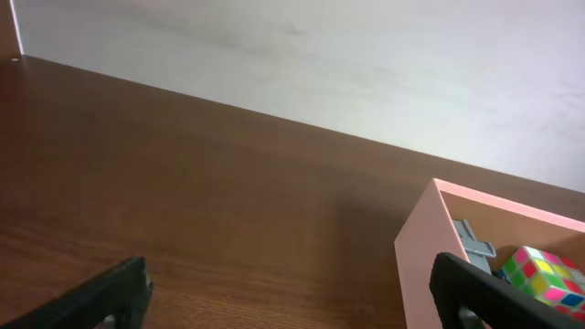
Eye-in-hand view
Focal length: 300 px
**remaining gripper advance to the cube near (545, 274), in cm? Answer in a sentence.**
The approach-axis offset between the TCP and the cube near (545, 274) is 14.0 cm.

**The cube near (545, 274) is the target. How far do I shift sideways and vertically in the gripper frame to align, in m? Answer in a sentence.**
Aligning the claw with the cube near (545, 274) in the gripper frame takes 0.245 m to the right and 0.149 m down.

